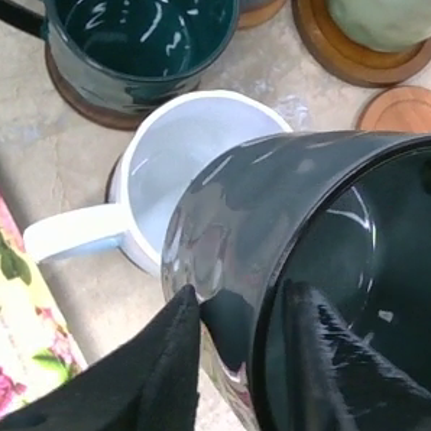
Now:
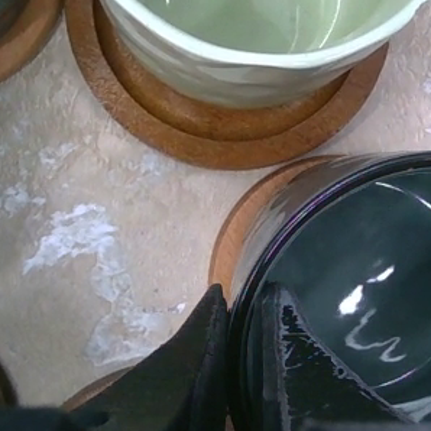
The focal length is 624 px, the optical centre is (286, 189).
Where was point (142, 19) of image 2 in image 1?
out of view
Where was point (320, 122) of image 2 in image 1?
[408, 67]
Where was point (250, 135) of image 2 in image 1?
[378, 68]
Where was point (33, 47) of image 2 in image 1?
[277, 10]
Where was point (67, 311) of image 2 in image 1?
hidden
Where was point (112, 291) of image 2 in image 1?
hidden
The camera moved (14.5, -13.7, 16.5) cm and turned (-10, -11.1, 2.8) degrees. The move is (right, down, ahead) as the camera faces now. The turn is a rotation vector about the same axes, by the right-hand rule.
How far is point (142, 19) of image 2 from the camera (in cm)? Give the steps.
In image 1: out of view, so can't triangulate
Depth ≈ 11.9 cm
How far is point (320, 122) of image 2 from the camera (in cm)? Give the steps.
In image 1: (408, 67)
Lens distortion: small
Corrected for the turn = (408, 67) rotated by (10, 11.1, -2.8) degrees = (541, -73)
Parallax in x = 541 − 320 = 221 px
Pixels from centre = 541 − 286 = 255 px
Depth = (focal length × move right − pixels from centre × move ahead) ÷ parallax = (624 × 14.5 − 255 × 16.5) ÷ 221 = (9048 − 4207.5) ÷ 221 = 4840.5 ÷ 221 = 21.9 cm
